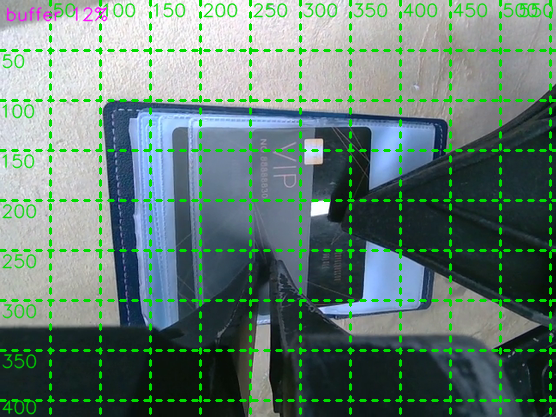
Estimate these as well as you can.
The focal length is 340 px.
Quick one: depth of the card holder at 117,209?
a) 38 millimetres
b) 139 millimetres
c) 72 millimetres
b
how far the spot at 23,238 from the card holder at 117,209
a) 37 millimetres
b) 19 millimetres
a
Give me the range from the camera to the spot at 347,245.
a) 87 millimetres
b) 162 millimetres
b
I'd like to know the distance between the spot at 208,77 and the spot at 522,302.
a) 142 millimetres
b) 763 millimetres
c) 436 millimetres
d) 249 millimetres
a
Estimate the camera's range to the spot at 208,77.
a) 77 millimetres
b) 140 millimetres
b
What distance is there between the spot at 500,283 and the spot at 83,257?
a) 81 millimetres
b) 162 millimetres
b
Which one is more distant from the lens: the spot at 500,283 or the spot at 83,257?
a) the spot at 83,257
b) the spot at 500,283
a
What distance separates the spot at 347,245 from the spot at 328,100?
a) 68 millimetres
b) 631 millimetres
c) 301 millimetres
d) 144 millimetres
a
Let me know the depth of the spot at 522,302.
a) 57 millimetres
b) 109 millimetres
b
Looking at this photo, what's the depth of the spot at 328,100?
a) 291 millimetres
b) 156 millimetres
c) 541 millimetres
b
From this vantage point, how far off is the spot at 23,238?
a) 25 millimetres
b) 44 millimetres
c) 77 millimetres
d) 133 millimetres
d
